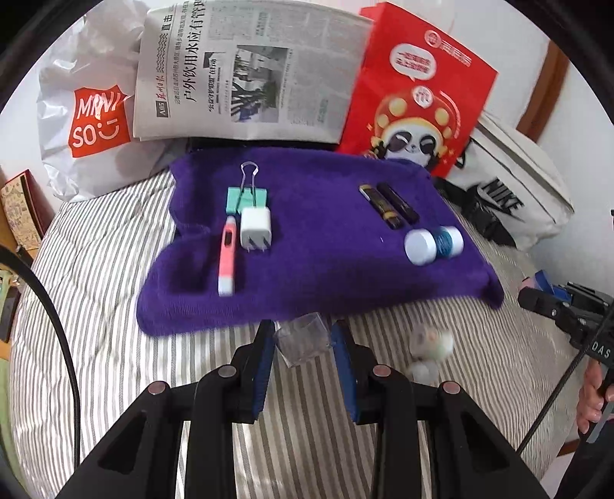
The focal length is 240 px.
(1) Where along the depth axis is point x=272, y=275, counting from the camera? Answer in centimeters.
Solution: 19.9 centimeters
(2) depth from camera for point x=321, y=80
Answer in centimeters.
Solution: 22.3 centimeters
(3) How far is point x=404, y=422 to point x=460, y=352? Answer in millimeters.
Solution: 196 millimeters
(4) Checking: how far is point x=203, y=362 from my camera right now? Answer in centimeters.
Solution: 15.2 centimeters
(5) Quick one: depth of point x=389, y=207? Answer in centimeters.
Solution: 27.5 centimeters
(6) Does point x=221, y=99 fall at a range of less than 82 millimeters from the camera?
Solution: No
